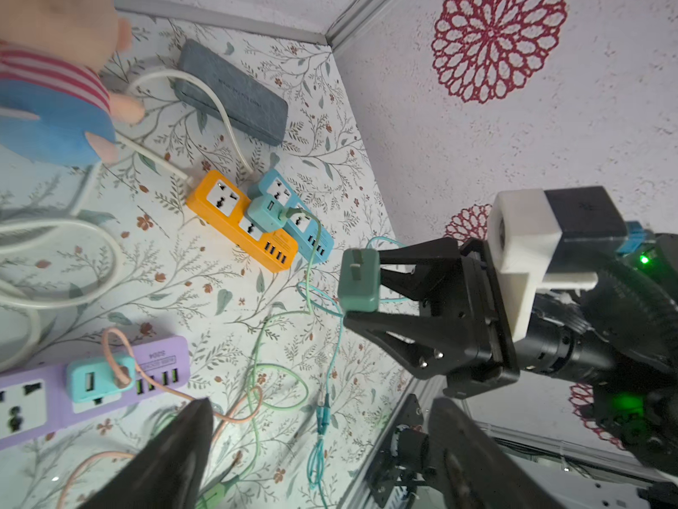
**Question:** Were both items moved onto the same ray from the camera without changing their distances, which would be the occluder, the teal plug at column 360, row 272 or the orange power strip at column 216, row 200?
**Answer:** the teal plug

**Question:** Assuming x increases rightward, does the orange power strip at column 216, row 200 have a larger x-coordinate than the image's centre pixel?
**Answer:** no

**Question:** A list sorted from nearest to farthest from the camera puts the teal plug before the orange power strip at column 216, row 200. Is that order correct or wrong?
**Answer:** correct

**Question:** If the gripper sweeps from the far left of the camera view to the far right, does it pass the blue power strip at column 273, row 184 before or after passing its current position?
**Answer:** before

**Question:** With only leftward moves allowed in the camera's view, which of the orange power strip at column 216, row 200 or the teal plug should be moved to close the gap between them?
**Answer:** the teal plug

